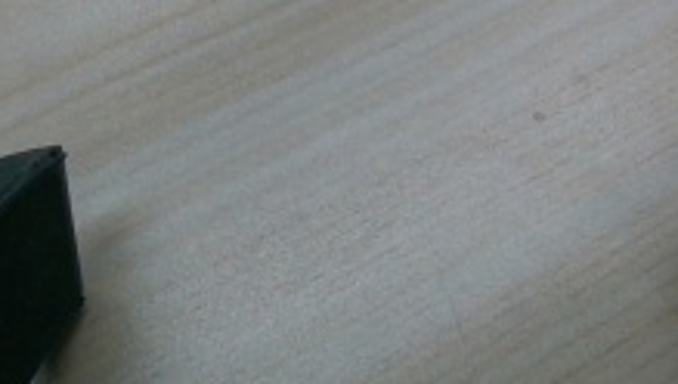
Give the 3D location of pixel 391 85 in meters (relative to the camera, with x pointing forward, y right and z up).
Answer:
(0.111, 0.009, 0.018)

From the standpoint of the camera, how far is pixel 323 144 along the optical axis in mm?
107

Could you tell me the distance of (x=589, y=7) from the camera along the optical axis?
0.381ft

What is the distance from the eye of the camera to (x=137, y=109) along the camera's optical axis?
0.109m

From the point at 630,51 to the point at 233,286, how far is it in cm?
7.7

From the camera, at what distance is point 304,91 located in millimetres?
110

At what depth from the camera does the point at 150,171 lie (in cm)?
10.6

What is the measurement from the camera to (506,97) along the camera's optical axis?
4.34 inches

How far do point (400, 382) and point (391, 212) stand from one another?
24mm

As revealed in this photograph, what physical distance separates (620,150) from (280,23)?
0.198 feet

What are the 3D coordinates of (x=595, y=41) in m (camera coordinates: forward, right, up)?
(0.114, 0.045, 0.026)

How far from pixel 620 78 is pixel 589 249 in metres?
0.031

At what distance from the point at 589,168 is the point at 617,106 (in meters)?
0.013

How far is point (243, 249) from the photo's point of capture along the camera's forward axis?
10.2cm

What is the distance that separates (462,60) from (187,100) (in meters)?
0.047

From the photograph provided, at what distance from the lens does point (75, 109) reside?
0.109 meters

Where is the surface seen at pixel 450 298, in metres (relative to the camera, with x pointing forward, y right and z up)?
(0.100, 0.016, -0.015)

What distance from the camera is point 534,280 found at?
101 mm
